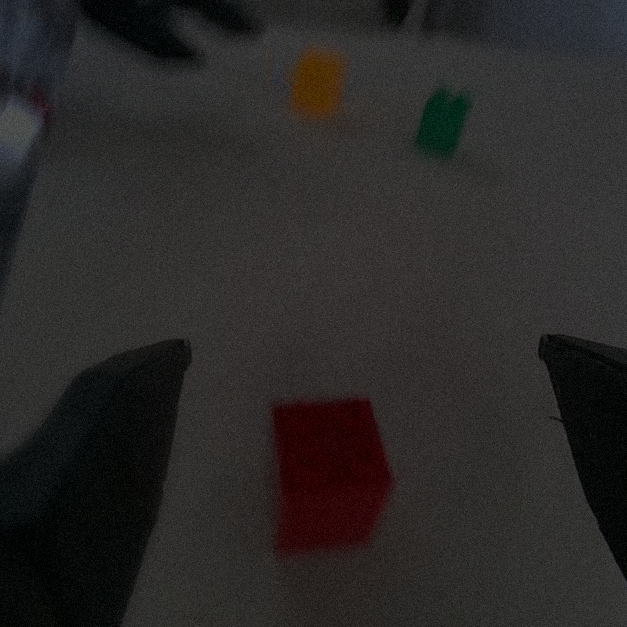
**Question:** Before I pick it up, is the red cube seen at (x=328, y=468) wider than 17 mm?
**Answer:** yes

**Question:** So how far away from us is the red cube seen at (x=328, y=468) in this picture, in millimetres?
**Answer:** 140

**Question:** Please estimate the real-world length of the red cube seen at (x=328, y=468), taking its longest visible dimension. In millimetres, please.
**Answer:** 44

